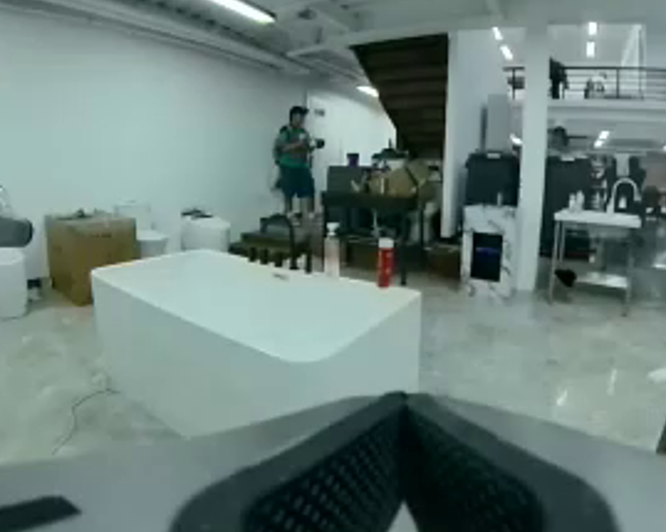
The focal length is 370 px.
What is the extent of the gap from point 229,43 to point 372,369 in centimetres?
408.4

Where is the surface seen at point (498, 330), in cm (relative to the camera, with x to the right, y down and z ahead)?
(114.5, 48.0, 246.6)

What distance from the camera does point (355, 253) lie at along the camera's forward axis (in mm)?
4261

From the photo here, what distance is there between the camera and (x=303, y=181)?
5.103 metres

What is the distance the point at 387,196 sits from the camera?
11.280 ft

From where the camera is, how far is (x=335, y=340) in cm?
114.4

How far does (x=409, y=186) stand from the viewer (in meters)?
3.664

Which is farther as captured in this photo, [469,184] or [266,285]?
[469,184]

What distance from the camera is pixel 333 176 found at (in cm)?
425.3

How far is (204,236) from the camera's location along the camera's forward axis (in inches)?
159.92

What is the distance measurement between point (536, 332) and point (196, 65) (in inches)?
176.50

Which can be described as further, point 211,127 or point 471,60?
point 211,127

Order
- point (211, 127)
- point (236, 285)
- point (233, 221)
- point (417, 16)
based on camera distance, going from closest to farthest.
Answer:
1. point (236, 285)
2. point (417, 16)
3. point (211, 127)
4. point (233, 221)

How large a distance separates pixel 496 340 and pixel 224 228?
303.0 cm

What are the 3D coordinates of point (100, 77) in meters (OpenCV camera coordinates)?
(-2.387, -1.751, 3.281)

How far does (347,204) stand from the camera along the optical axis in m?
3.733

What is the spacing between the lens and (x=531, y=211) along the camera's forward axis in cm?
313.0

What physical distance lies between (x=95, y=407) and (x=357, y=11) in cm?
408.5

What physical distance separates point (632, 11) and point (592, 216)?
2011 mm

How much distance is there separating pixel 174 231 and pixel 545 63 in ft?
14.207

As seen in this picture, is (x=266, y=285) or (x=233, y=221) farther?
(x=233, y=221)

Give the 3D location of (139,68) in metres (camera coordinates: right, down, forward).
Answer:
(-2.127, -1.994, 3.556)

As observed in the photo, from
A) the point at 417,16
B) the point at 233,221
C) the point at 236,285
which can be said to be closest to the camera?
the point at 236,285
